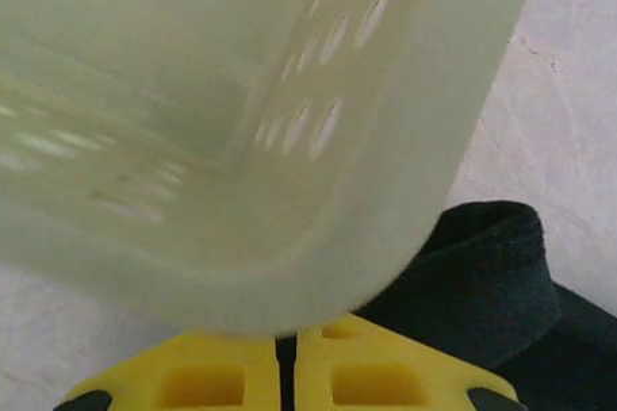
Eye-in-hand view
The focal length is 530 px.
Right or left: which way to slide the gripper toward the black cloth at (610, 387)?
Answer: Should be right.
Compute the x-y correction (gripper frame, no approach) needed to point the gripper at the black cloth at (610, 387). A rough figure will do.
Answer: It's 0.09 metres right and 0.05 metres down.
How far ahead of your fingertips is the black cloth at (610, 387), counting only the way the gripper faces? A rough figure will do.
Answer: It's 0.03 metres.
